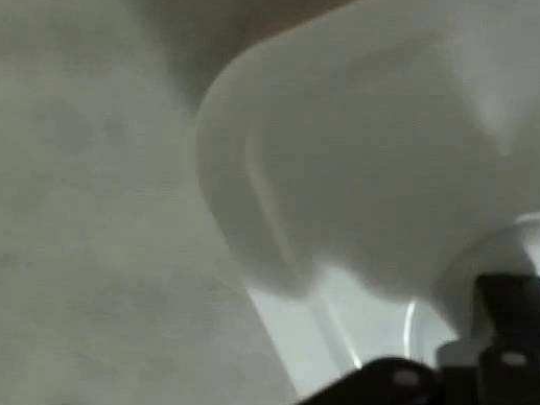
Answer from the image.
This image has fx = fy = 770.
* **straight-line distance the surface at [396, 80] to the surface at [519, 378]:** 6.7 centimeters.
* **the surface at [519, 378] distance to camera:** 11.6 centimeters.
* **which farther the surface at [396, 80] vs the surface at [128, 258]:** The surface at [128, 258].
